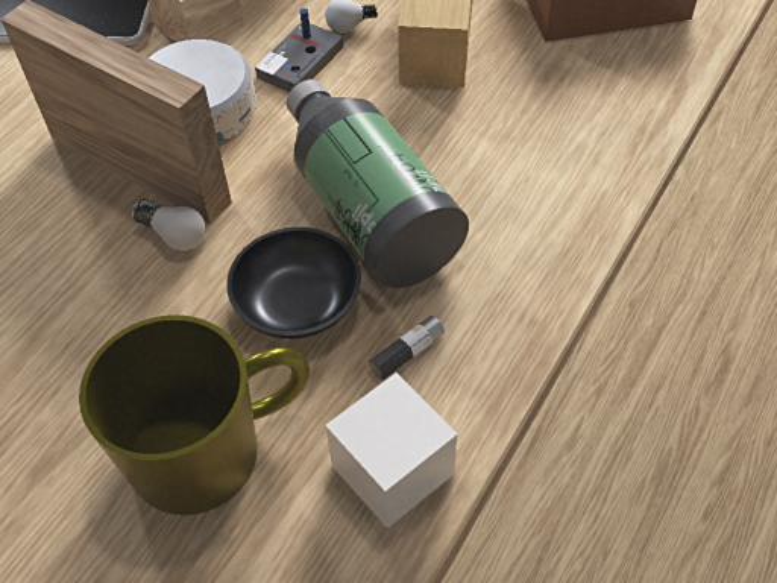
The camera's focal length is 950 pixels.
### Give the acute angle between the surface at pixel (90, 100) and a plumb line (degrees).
Roughly 0°.

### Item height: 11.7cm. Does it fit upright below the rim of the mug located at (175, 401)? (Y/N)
N.

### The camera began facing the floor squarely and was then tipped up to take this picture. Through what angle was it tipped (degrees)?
Roughly 36°.

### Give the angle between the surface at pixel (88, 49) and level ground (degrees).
Roughly 0°.

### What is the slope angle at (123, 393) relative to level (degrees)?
Roughly 86°.

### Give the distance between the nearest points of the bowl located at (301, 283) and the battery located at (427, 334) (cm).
Roughly 3.0cm.

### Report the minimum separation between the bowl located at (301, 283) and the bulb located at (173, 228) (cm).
Roughly 3.6cm.

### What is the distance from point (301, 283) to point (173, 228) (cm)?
Roughly 9.0cm.

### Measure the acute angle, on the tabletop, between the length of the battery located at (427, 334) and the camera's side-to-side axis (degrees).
Roughly 41°.

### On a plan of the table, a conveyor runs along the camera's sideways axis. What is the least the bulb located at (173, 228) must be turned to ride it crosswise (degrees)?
Roughly 60°.

